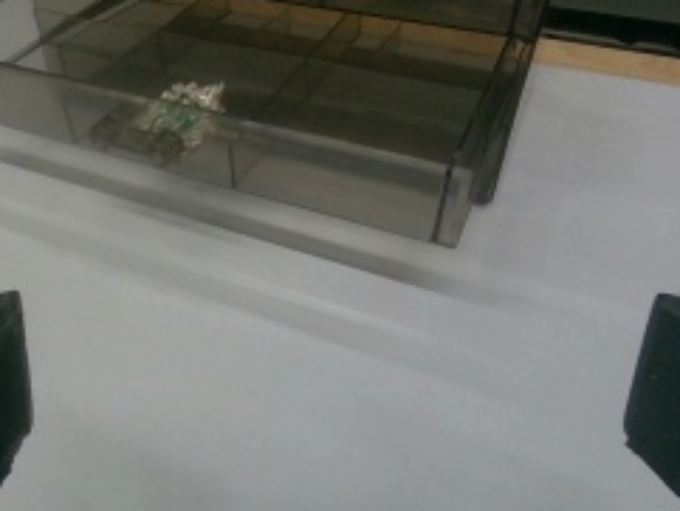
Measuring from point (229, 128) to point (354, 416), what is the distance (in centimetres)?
10.1

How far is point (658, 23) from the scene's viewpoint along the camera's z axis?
1869 mm

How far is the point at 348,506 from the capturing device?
0.543 feet

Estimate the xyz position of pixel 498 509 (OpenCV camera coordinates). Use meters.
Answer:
(0.042, 0.069, 0.169)

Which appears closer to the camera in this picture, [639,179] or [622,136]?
[639,179]

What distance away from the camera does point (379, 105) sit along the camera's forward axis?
0.846 feet

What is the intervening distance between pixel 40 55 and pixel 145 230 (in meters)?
0.124

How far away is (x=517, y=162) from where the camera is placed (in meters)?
0.306

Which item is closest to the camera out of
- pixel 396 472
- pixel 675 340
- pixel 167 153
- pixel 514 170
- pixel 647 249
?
pixel 675 340

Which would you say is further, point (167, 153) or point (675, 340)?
point (167, 153)

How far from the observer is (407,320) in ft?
0.721

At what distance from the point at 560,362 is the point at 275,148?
11.8cm

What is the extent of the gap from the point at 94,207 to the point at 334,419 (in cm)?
14.5

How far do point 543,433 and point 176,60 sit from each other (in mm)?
212

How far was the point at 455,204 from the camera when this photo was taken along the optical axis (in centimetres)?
19.1

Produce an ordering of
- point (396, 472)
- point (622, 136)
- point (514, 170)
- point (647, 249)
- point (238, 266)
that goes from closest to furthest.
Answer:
point (396, 472), point (238, 266), point (647, 249), point (514, 170), point (622, 136)

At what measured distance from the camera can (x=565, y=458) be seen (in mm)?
183

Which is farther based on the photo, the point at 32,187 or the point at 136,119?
the point at 32,187

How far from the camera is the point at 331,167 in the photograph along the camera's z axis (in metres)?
0.198

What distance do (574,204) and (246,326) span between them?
0.158 metres

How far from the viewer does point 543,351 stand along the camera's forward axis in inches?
8.44

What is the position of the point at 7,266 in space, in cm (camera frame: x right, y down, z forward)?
(-12.9, 0.4, 22.4)

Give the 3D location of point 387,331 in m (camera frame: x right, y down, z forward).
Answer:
(0.016, 0.027, 0.215)
